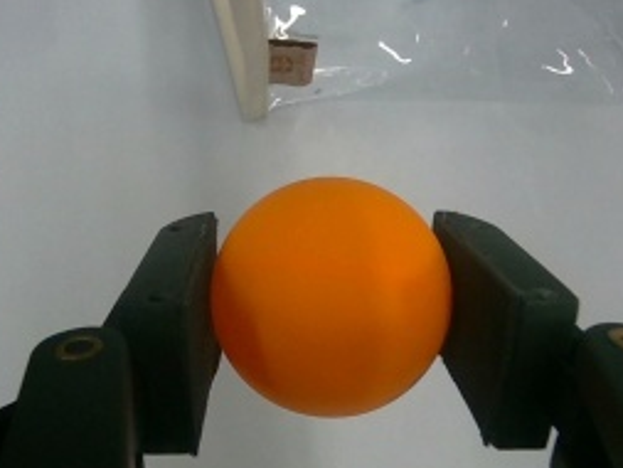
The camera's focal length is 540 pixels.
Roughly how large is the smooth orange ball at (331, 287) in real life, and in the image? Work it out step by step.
True size ≈ 4.4 cm
Edge pixels: (331, 178), (331, 415)
Size in the image = 415 - 178 = 237 px
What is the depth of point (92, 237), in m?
0.242
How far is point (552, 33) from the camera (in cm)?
23.7
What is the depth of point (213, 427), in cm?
23.3
